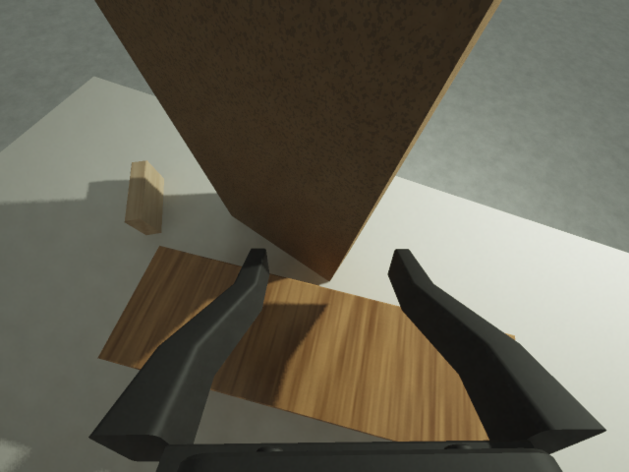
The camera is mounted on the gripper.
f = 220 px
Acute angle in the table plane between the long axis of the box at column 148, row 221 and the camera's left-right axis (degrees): 78
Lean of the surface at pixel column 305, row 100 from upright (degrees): 0
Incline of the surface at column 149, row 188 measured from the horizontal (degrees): 89
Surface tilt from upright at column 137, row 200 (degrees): 89
